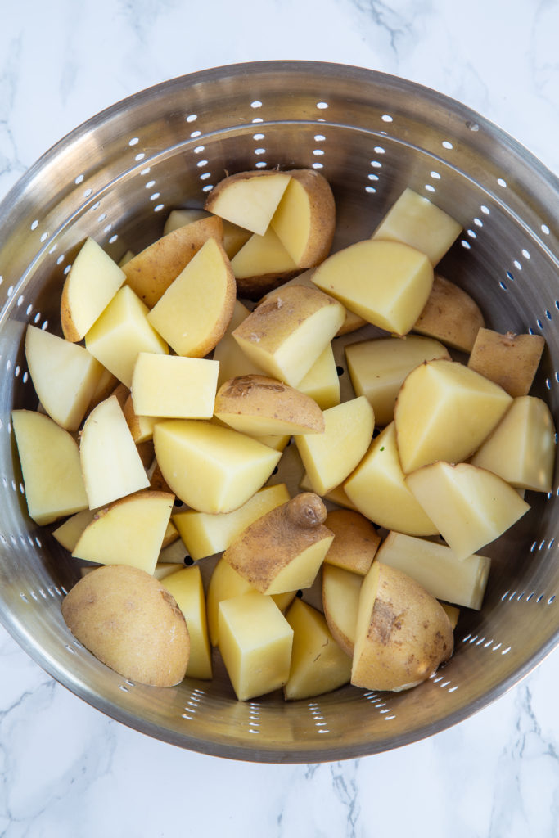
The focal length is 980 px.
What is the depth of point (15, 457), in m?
0.505
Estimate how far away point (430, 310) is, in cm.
52.6
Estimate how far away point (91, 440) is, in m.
0.477
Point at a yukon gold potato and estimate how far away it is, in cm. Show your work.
Location: (398, 632)
Opposite edges: (394, 568), (398, 691)
Span in pixels = sqrt((398 - 394)^2 + (691 - 568)^2) = 123 px
Physical span ≈ 5.8 cm
Depth = focal length * physical span / span in pixels = 980 * 5.8 / 123 = 46.2 cm
